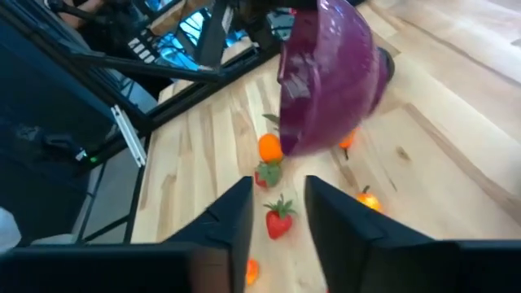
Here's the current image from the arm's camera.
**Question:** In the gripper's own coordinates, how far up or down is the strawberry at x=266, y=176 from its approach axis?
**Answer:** Down by 4 inches.

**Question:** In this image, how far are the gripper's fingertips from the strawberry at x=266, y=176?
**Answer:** Around 10 inches.

